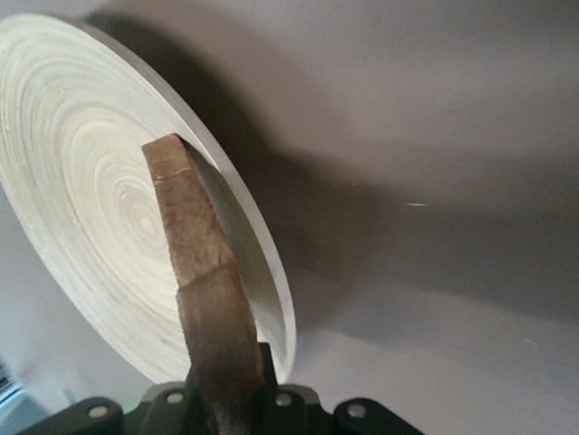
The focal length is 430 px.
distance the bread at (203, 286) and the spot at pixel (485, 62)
0.120 metres
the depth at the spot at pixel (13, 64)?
0.260 metres
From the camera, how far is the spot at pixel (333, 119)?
0.193 metres
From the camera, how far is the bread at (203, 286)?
0.132 metres
